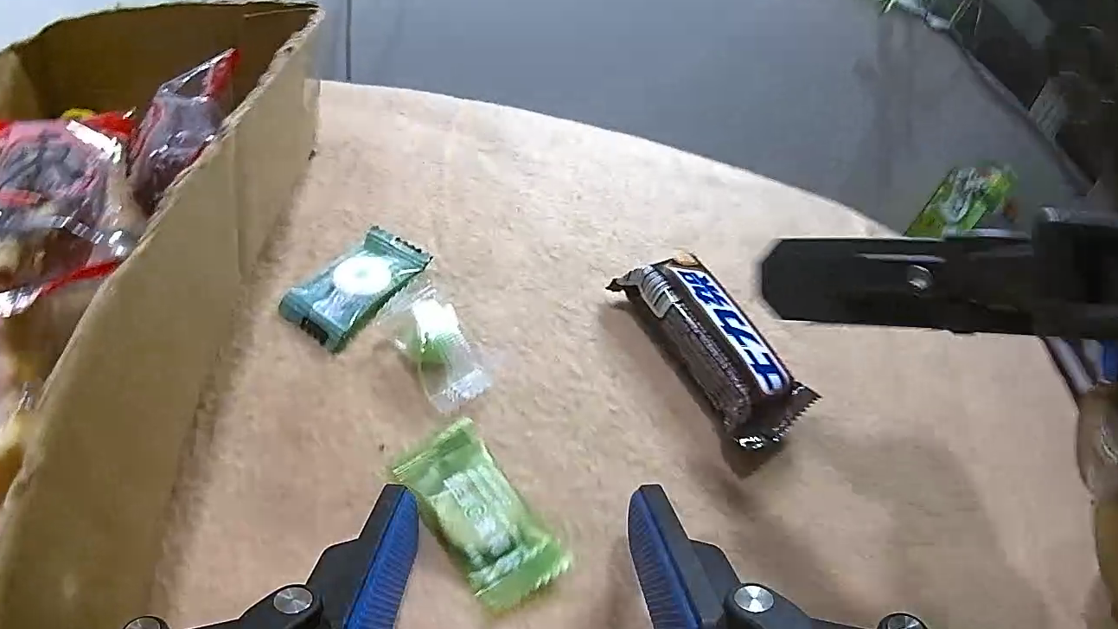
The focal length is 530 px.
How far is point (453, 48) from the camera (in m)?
0.581
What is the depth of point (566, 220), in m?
0.210
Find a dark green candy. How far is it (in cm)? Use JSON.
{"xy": [354, 286], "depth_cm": 15.5}
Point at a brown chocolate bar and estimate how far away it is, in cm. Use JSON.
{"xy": [716, 349], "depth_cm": 15.9}
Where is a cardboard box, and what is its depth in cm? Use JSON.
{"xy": [128, 341], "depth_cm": 7.2}
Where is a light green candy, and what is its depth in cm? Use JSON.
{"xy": [487, 518], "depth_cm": 12.2}
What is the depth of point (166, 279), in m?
0.084
